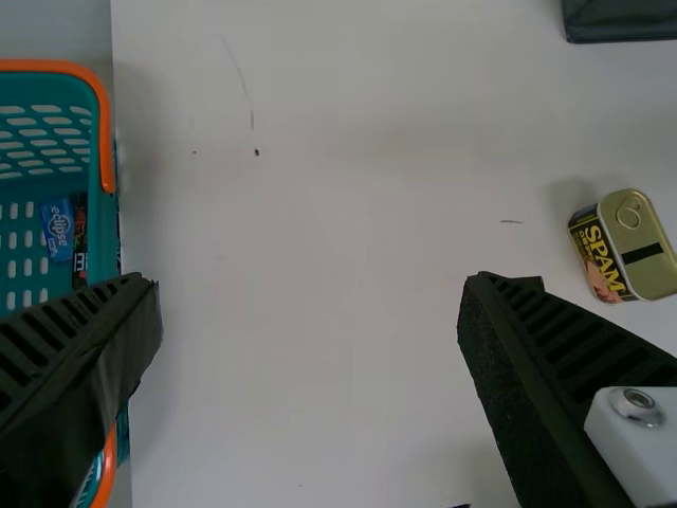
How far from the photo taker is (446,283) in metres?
0.387

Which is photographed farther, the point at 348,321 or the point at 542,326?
the point at 348,321

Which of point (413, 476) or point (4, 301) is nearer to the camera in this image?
point (413, 476)

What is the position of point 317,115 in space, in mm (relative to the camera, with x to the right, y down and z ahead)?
(-21, -130, 409)

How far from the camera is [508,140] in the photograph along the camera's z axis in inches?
16.76

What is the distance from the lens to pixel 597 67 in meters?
0.457

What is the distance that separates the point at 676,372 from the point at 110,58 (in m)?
0.505

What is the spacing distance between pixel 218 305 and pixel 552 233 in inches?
12.94

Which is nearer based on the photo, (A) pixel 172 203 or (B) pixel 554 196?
(A) pixel 172 203

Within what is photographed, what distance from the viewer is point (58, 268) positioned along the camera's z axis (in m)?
0.476

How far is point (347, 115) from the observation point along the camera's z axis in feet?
1.352

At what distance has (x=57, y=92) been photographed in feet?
1.188

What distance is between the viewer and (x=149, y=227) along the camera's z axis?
0.369 meters

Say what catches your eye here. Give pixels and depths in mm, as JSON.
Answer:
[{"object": "small blue packet", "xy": [58, 230], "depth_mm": 471}, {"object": "tin", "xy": [626, 247], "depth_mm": 355}]

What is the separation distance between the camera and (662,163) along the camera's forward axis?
0.439 meters

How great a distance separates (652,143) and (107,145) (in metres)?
0.536

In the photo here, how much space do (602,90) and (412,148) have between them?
0.767 feet

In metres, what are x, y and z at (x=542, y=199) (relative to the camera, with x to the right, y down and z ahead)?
(0.206, -0.048, 0.416)
